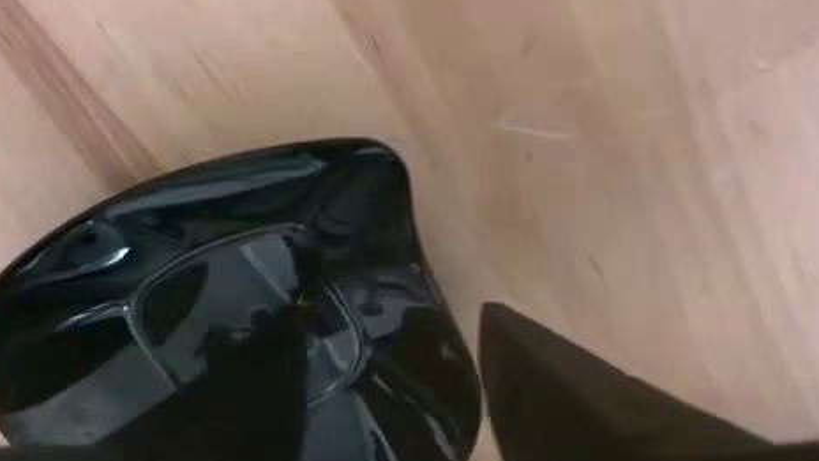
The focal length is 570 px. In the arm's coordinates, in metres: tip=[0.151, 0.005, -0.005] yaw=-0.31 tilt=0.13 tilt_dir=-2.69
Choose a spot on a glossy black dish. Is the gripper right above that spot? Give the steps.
Glossy black dish: at (217, 324)
Where the gripper would land: (400, 327)
Error right in the image ≈ -0.028 m
Error up in the image ≈ 0.014 m
Image right, in the arm's axes = (cos(yaw), sin(yaw)) = (cos(-0.31), sin(-0.31)) = (0.952, -0.305)
Image up, in the arm's axes = (-sin(yaw), cos(yaw)) = (0.305, 0.952)
Move = error right · image right + error up · image up = -0.028 · (0.952, -0.305) + 0.014 · (0.305, 0.952) = (-0.022, 0.022) m
New position = tip + move = (0.151, 0.005) + (-0.022, 0.022) = (0.129, 0.027) m
Length of the move = √((-0.022)² + 0.022²) = 0.031 m
Lined up (within 0.02 m)? 0.031 ≥ 0.02, so no
